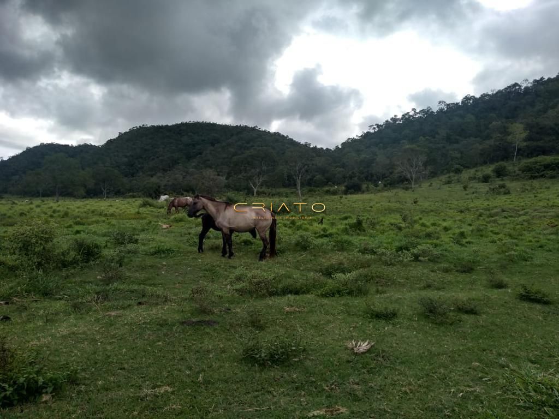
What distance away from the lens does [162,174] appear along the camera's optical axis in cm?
7450

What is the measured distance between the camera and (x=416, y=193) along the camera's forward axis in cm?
4141

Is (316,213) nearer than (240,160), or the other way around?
(316,213)

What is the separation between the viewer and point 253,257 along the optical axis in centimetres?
1095

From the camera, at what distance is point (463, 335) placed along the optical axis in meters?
5.55

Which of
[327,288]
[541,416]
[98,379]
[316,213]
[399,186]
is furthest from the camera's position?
[399,186]

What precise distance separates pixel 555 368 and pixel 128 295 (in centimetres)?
712

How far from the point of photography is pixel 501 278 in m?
8.68

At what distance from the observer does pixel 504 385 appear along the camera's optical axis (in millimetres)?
4086

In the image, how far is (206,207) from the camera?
11.2 metres

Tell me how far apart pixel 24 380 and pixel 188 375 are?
1.69 m

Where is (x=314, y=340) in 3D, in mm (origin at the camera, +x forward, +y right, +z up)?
(5316, 527, -1988)

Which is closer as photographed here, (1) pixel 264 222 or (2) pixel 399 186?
(1) pixel 264 222

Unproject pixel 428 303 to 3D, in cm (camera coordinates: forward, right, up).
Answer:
(632, 270, -170)

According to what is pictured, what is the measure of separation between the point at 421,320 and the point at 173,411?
4354mm

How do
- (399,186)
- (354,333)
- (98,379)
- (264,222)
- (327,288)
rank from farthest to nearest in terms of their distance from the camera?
(399,186) → (264,222) → (327,288) → (354,333) → (98,379)

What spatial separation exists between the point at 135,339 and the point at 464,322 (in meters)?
5.41

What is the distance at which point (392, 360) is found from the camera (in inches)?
186

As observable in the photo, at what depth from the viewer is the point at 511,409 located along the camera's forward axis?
3.60 meters

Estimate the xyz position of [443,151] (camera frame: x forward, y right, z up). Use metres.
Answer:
(70.19, 32.94, 11.67)

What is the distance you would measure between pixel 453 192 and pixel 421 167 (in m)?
18.0

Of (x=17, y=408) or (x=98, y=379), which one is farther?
(x=98, y=379)

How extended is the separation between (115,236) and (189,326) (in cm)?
791
